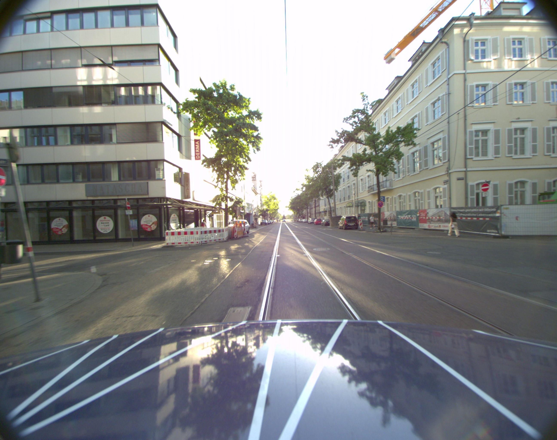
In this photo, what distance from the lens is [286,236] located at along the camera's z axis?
18561 mm

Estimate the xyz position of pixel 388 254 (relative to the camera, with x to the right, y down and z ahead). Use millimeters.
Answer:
(4773, 1420, 8568)

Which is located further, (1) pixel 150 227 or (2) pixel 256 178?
(2) pixel 256 178

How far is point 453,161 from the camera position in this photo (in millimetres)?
15354

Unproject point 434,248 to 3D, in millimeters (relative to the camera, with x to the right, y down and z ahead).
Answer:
(7714, 1279, 9731)

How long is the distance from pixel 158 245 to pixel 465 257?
17632 millimetres

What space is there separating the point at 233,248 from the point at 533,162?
23.5 meters

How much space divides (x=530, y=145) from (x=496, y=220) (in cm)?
898

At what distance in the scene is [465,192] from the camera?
1521 centimetres

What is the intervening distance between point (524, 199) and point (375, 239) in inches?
493

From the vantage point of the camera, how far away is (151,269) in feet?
24.4

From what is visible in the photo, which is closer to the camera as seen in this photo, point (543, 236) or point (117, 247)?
point (543, 236)

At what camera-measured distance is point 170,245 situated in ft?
43.4

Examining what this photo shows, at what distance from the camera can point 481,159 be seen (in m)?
15.3

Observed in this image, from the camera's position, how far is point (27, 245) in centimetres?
1634

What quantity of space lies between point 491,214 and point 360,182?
22.5 metres

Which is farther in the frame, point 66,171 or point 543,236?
point 66,171

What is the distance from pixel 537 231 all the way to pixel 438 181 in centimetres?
716

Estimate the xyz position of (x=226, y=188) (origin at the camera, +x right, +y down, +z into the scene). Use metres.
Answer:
(-5.21, -3.34, 19.26)

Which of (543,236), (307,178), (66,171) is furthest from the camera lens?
(307,178)

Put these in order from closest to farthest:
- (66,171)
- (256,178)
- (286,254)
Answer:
(286,254) < (66,171) < (256,178)

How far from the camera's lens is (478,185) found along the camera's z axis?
50.5 ft

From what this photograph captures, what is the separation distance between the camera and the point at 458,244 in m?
10.5
